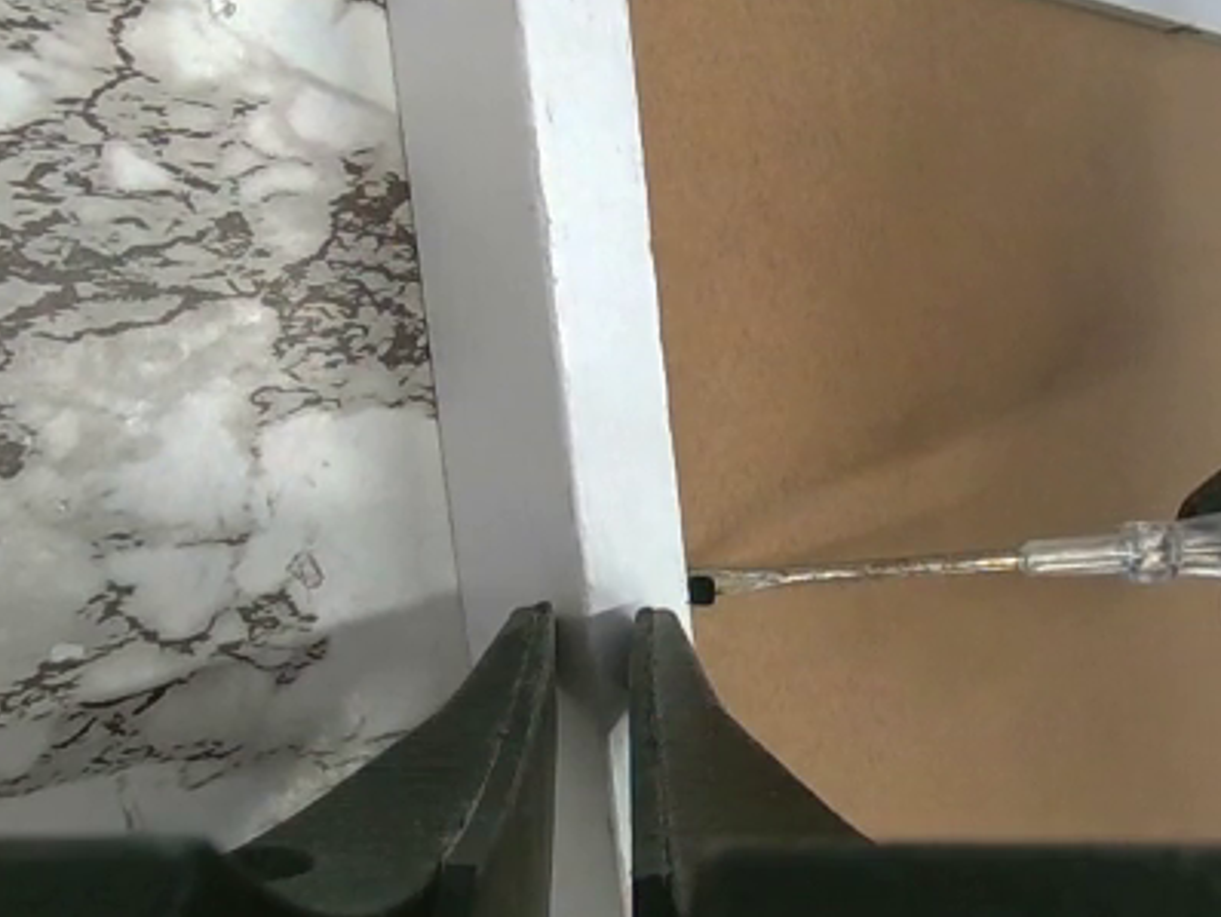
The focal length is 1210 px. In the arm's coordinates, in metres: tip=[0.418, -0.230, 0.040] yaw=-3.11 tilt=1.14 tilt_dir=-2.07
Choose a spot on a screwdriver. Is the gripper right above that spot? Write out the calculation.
Screwdriver: at (1145, 553)
Spot straight below the gripper: (599, 636)
Gap right in the picture: about 0.069 m
Gap up in the picture: about 0.010 m
Picture right, in the arm's axes = (cos(yaw), sin(yaw)) = (cos(-3.11), sin(-3.11)) = (-1.000, -0.032)
Picture up, in the arm's axes = (-sin(yaw), cos(yaw)) = (0.032, -1.000)
Move = gap right * picture right + gap up * picture up = 0.069 * (-1.000, -0.032) + 0.010 * (0.032, -1.000) = (-0.069, -0.012) m
Goal = tip + move = (0.418, -0.230) + (-0.069, -0.012) = (0.349, -0.242) m
Length of the move = sqrt((-0.069)^2 + (-0.012)^2) = 0.070 m
Lined up (within 0.02 m)? 0.070 >= 0.02, so no
